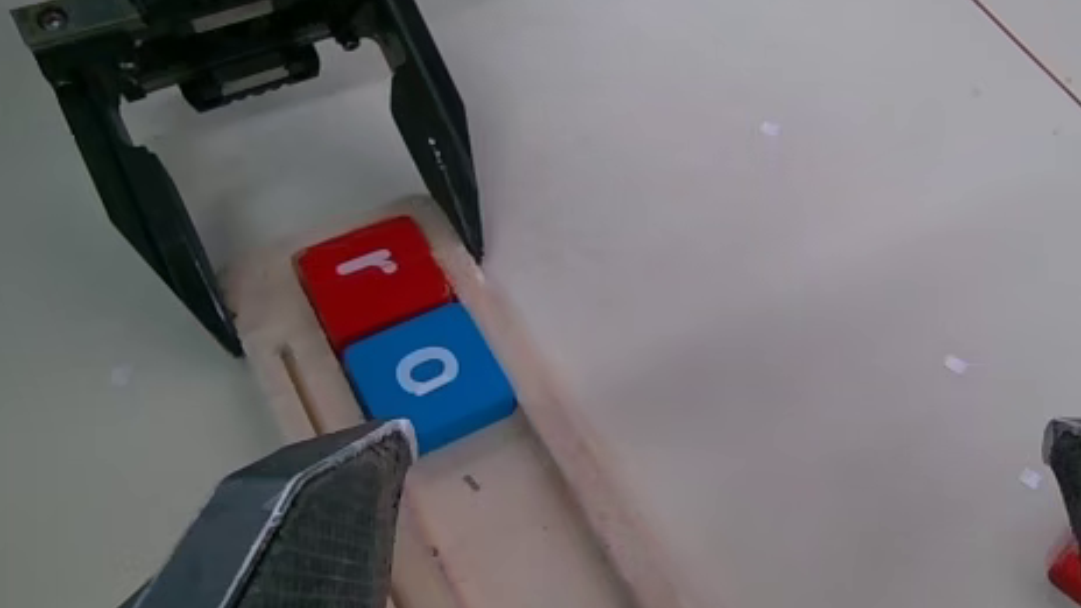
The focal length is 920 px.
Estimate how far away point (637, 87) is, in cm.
27.5
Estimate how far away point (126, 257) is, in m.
0.238
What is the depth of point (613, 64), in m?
0.279
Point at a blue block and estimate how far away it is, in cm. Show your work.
Position in the image: (429, 371)
Endpoints: (367, 411), (490, 350)
Apparent size = √((490 - 367)² + (411 - 350)²) = 137 px
Physical size ≈ 3.2 cm
Depth = focal length × physical size / apparent size = 920 × 3.2 / 137 = 21.5 cm
